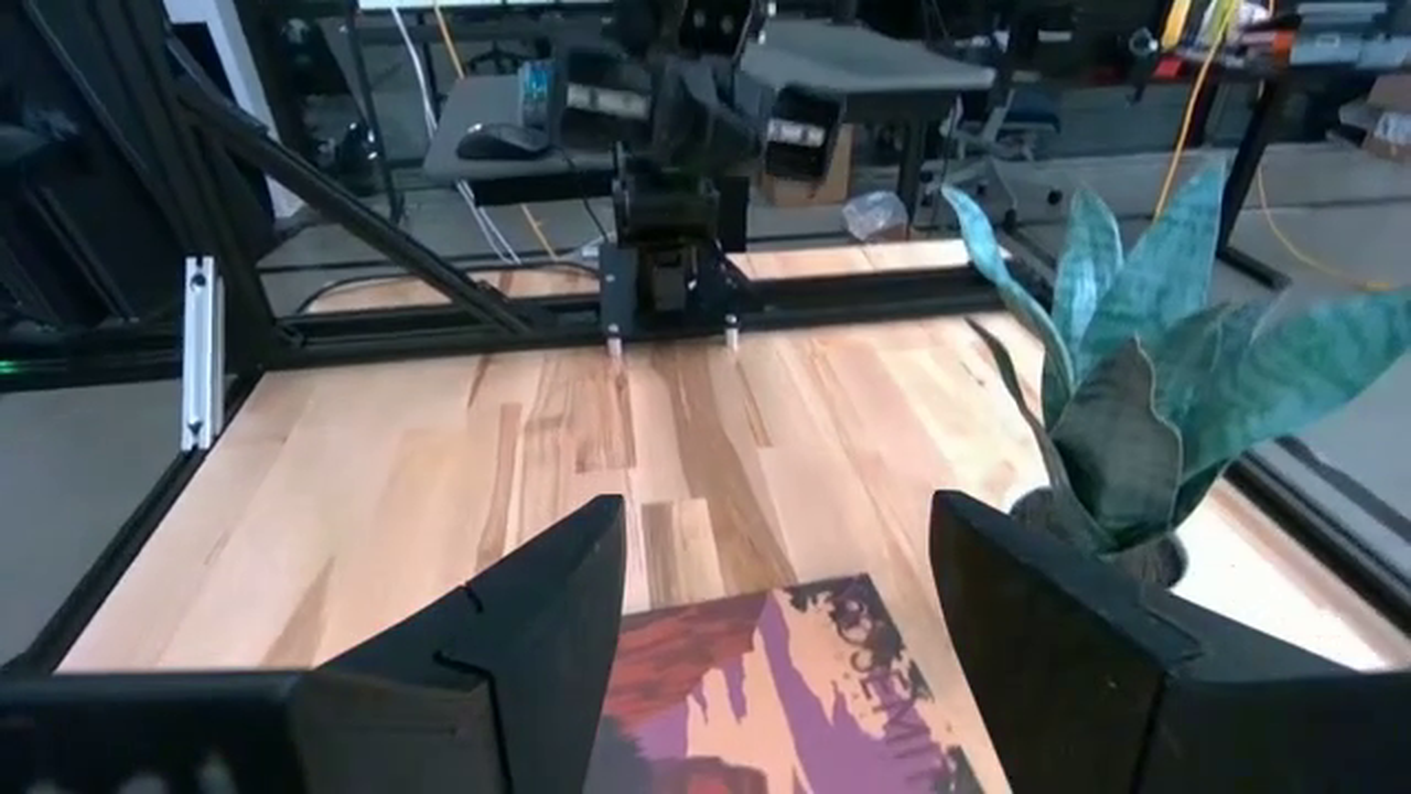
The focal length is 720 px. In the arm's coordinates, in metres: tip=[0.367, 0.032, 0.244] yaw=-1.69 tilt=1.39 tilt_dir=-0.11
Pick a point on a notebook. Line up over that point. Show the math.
Notebook: pixel (794, 684)
Spot straight below the gripper: below the image
Error right in the image ≈ 0.025 m
Error up in the image ≈ 0.149 m
Image right, in the arm's axes = (cos(yaw), sin(yaw)) = (cos(-1.69), sin(-1.69)) = (-0.119, -0.993)
Image up, in the arm's axes = (-sin(yaw), cos(yaw)) = (0.993, -0.119)
Move = error right * image right + error up * image up = 0.025 * (-0.119, -0.993) + 0.149 * (0.993, -0.119) = (0.145, -0.043) m
Target = tip + move = (0.367, 0.032) + (0.145, -0.043) = (0.512, -0.011) m
Distance to move = sqrt(0.145^2 + (-0.043)^2) = 0.151 m
Lined up already (within 0.02 m)? 0.151 >= 0.02, so no
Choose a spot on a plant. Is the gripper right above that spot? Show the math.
Plant: pixel (1147, 420)
Spot straight below the gripper: below the image
Error right in the image ≈ 0.136 m
Error up in the image ≈ 0.123 m
Image right, in the arm's axes = (cos(yaw), sin(yaw)) = (cos(-1.69), sin(-1.69)) = (-0.119, -0.993)
Image up, in the arm's axes = (-sin(yaw), cos(yaw)) = (0.993, -0.119)
Move = error right * image right + error up * image up = 0.136 * (-0.119, -0.993) + 0.123 * (0.993, -0.119) = (0.106, -0.150) m
Target = tip + move = (0.367, 0.032) + (0.106, -0.150) = (0.473, -0.118) m
Distance to move = sqrt(0.106^2 + (-0.150)^2) = 0.184 m
Lined up (within 0.02 m)? 0.184 >= 0.02, so no
